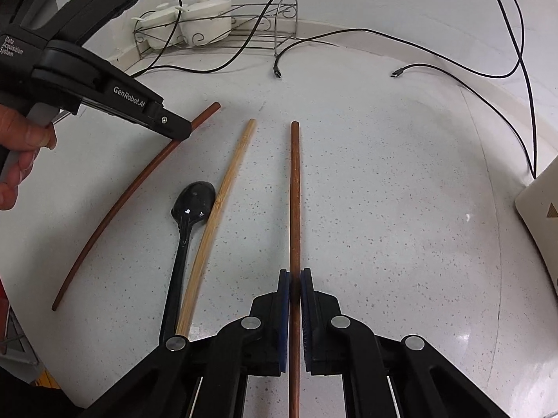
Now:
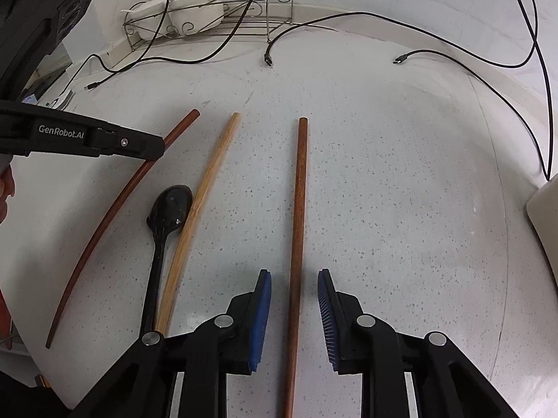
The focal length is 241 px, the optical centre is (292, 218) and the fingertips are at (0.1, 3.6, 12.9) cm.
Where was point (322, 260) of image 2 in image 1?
[337, 246]
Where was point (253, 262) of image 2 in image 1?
[276, 249]
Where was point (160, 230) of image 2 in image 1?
[185, 220]
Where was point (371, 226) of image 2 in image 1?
[377, 218]
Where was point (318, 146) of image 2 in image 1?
[328, 149]
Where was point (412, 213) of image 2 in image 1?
[412, 207]
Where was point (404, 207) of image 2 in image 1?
[405, 201]
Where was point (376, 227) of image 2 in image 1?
[382, 218]
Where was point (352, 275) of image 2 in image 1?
[364, 259]
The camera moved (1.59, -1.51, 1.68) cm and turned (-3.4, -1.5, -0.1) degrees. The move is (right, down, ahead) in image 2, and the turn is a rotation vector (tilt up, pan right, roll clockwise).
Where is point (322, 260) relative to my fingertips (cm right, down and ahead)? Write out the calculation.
In image 1: (337, 246)
Lens distortion: small
Without the rotation = (337, 246) rotated by (3.4, 1.5, 0.1) degrees = (343, 232)
Shift in y = 232 − 260 = -28 px
Pixels from centre = 232 − 218 = 14 px
Depth = (focal length × move down − pixels from centre × move ahead) ÷ shift = (241 × (-1.51) − 14 × 1.68) ÷ (-28) = (-363.91 − 23.52) ÷ (-28) = -387.43 ÷ (-28) = 13.8 cm
Right of the camera = (x − centre x) × depth ÷ focal length = (322 − 292) × 13.8 ÷ 241 = 1.7 cm
Down from the camera = (y − centre y) × depth ÷ focal length = (260 − 218) × 13.8 ÷ 241 = 2.4 cm
From the fingertips = (right, down, depth) − fingertips = (1.7, 2.4, 13.8) − (0.1, 3.6, 12.9) = (1.6, -1.2, 0.9) cm
Between the fingers? maybe
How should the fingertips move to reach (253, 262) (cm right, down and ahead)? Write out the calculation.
In image 1: (276, 249)
Lens distortion: small
Without the rotation = (276, 249) rotated by (3.4, 1.5, 0.1) degrees = (282, 234)
Shift in x = 282 − 253 = 29 px
Pixels from centre = 282 − 292 = -10 px
Depth = (focal length × move right − pixels from centre × move ahead) ÷ shift = (241 × 1.59 − (-10) × 1.68) ÷ 29 = (383.19 − (-16.8)) ÷ 29 = 399.99 ÷ 29 = 13.8 cm
Right of the camera = (x − centre x) × depth ÷ focal length = (253 − 292) × 13.8 ÷ 241 = -2.2 cm
Down from the camera = (y − centre y) × depth ÷ focal length = (262 − 218) × 13.8 ÷ 241 = 2.5 cm
From the fingertips = (right, down, depth) − fingertips = (-2.2, 2.5, 13.8) − (0.1, 3.6, 12.9) = (-2.3, -1.1, 0.9) cm
Between the fingers? maybe
